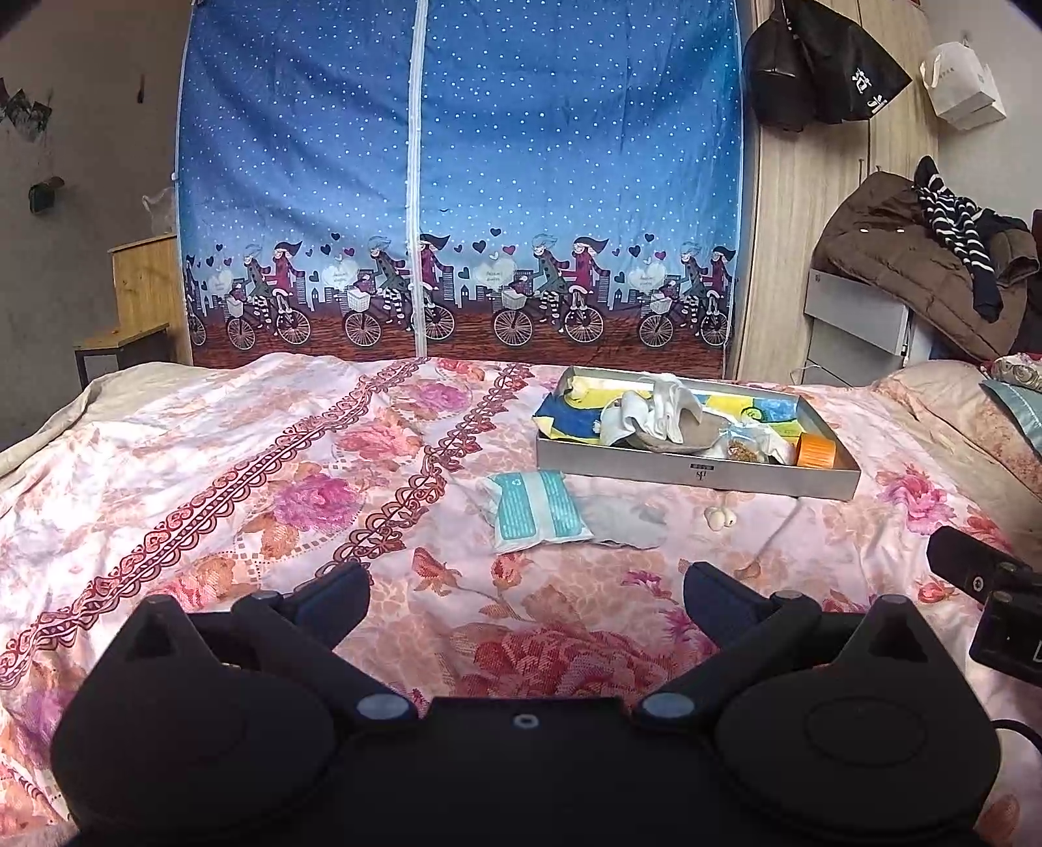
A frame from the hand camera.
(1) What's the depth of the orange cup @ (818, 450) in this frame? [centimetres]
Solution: around 49.1 centimetres
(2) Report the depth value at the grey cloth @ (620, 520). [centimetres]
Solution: around 44.8 centimetres
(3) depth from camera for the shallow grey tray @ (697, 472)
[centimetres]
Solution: around 50.6 centimetres
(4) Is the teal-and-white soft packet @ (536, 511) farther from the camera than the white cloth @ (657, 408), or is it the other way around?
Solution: the white cloth
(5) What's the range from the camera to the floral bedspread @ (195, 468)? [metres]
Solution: around 0.493 metres
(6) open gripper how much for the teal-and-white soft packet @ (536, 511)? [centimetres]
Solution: around 7.2 centimetres
